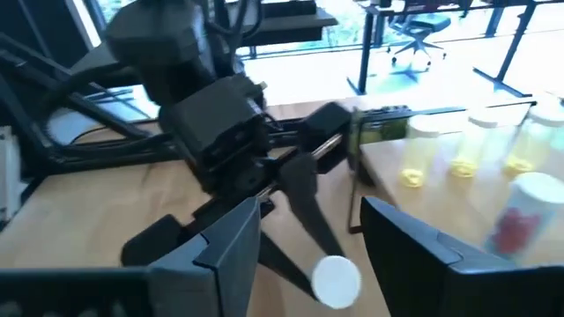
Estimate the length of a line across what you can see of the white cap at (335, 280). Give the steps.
Actual size ≈ 2.6 cm
Edges: (314, 270), (359, 293)
Size in the image = sqrt((359 - 314)^2 + (293 - 270)^2) = 51 px
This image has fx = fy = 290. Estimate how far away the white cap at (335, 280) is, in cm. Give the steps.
Distance = focal length * actual size / size in the image = 290 * 2.6 / 51 = 14.8 cm
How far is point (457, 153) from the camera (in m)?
0.265
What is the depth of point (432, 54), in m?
3.316
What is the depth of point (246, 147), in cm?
20.0
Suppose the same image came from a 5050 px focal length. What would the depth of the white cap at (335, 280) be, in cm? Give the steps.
Distance = focal length * actual size / size in the image = 5050 * 2.6 / 51 = 257.5 cm
